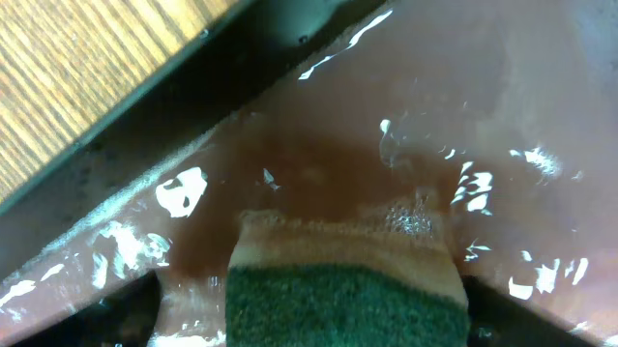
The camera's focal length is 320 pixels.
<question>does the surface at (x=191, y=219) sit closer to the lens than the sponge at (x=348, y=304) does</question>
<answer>No.</answer>
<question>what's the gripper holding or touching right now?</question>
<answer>looks like a green and tan sponge</answer>
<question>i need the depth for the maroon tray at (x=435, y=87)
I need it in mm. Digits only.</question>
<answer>76</answer>
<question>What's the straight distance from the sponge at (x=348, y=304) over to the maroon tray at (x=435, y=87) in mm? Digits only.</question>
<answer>55</answer>
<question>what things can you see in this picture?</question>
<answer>a sponge with a green side, a wet brown surface with a dark raised edge, some wood grain, and blurry dark gripper tips.</answer>
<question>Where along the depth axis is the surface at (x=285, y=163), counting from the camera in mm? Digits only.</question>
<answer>82</answer>
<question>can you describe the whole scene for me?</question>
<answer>a close-up looks down on a shiny, wet reddish-brown surface with bright reflections and a dark rim running diagonally. a two-tone sponge sits at the bottom between two blurry dark shapes, with foam along its edge. striped wood grain shows in the top left corner.</answer>
